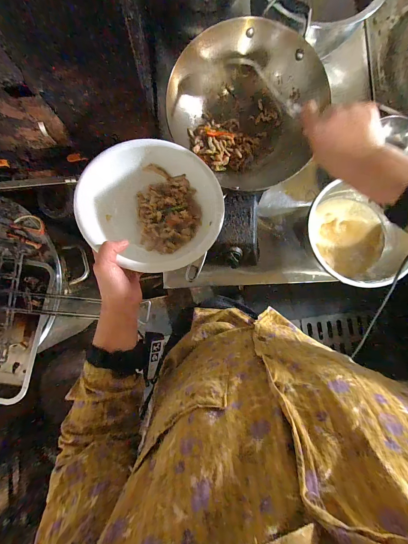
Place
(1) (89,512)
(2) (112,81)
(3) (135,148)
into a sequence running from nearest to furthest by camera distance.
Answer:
(1) (89,512) < (3) (135,148) < (2) (112,81)

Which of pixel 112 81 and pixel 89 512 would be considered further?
pixel 112 81

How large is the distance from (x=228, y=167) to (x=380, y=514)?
565 mm

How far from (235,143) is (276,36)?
212 millimetres

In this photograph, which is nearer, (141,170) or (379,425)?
(379,425)

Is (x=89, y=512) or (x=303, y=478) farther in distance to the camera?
(x=89, y=512)

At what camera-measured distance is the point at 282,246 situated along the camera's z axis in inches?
26.01

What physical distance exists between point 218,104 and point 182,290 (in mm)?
454

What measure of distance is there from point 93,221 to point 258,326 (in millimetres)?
300

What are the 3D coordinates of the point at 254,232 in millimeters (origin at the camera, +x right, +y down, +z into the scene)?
(114, -91, 562)

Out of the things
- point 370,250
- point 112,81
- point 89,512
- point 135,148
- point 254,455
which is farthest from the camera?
point 370,250

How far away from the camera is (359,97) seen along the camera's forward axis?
712mm

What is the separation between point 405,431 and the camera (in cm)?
17.4

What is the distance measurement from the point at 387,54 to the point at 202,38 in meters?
0.651

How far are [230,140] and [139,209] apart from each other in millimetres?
279

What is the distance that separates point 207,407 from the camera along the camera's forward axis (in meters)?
0.218

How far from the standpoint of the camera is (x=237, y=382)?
241 mm

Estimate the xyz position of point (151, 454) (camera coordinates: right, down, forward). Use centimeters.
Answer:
(-4.6, 16.0, 22.0)

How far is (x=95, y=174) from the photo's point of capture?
0.377 meters

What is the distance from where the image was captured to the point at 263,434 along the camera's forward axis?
191 millimetres

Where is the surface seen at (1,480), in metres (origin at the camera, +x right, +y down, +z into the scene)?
(-0.888, 0.909, 1.074)

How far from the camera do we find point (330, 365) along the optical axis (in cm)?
23.2

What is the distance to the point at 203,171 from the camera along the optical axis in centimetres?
40.3
